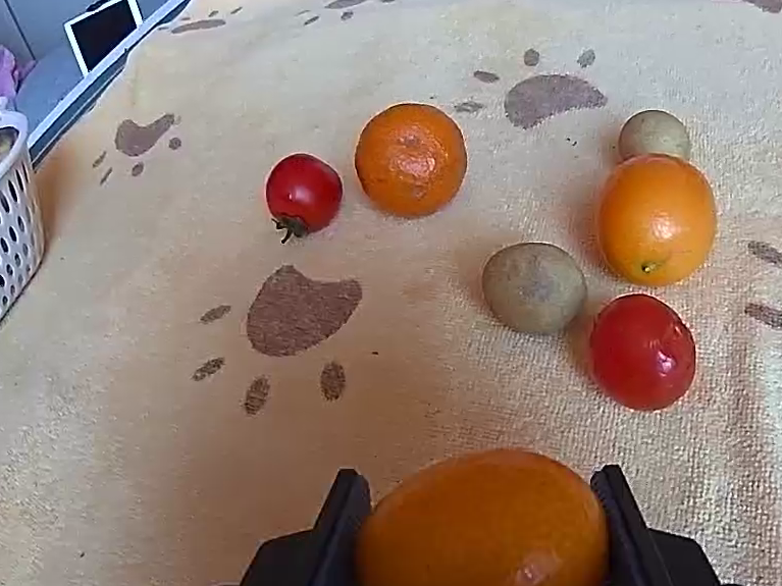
Suppose the frame were flipped horizontally; would the small red tomato seen at (639,338) then be rightward of the smooth oval orange seen at (481,560)?
Answer: no
Which object has less sideways clearance from the picture's right border, the kiwi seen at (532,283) or the smaller tangerine seen at (413,150)?
Answer: the kiwi
Using column numbers that increase to the right, is the column of the small red tomato seen at (639,338) the smaller number compared with the smaller tangerine seen at (413,150)?
Answer: no
Which way does the kiwi travel if it's shoved outward, away from the photo's middle, right or left?
Answer: right
